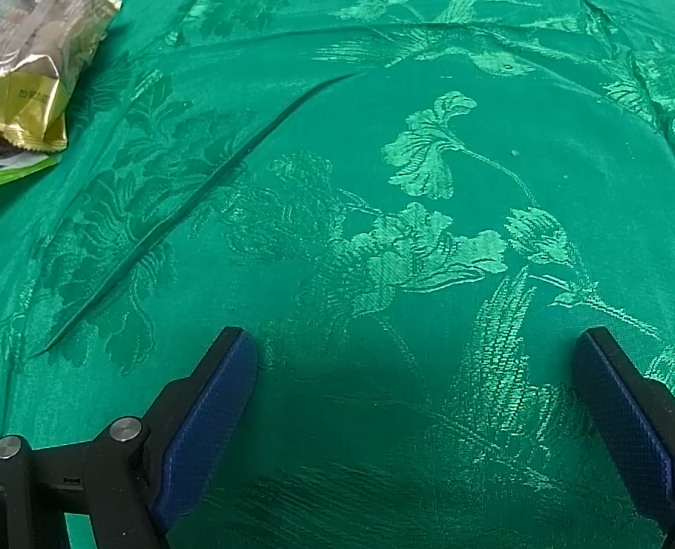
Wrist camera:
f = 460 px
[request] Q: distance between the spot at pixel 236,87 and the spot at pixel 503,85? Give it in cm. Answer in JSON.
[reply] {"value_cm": 11.8}
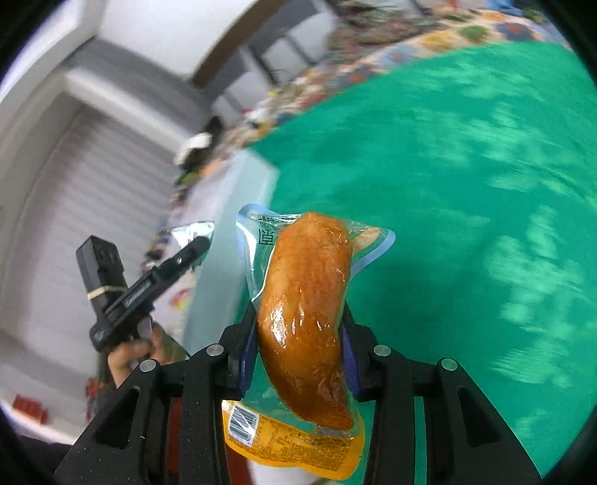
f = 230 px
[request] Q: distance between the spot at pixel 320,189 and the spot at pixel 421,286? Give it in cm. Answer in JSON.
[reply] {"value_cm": 23.9}
